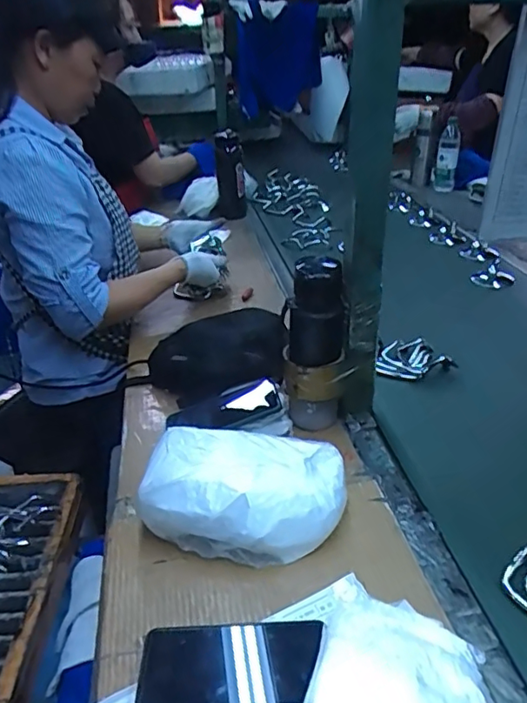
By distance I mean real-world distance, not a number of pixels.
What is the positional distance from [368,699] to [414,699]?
35 millimetres

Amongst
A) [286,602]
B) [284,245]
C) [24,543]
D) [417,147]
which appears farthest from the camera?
[417,147]

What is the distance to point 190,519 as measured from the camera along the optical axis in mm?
580

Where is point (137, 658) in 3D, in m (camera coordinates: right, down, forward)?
(-0.113, 0.275, 0.502)

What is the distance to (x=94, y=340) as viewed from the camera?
1048 mm

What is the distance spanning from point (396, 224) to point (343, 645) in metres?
1.29

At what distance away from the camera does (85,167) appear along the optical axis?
3.296 ft

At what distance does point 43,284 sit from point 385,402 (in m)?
0.59

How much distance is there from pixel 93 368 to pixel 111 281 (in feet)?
0.60

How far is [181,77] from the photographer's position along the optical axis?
1.94m

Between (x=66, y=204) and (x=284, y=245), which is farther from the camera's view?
(x=284, y=245)

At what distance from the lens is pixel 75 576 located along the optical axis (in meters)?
0.89

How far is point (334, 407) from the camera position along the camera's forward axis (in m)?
0.77

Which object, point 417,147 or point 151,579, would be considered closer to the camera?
point 151,579

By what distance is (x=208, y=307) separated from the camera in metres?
1.17

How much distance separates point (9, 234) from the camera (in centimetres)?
90.0

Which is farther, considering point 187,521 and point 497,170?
point 497,170

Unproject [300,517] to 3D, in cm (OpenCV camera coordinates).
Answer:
(3.8, 17.2, 58.0)

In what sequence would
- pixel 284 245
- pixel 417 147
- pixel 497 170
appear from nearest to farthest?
pixel 497 170, pixel 284 245, pixel 417 147

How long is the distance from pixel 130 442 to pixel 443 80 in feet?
6.71

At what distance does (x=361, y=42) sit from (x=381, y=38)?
0.88 inches

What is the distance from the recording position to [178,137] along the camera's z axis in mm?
2341

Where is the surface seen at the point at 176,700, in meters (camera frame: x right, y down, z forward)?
(-0.072, 0.288, 0.462)
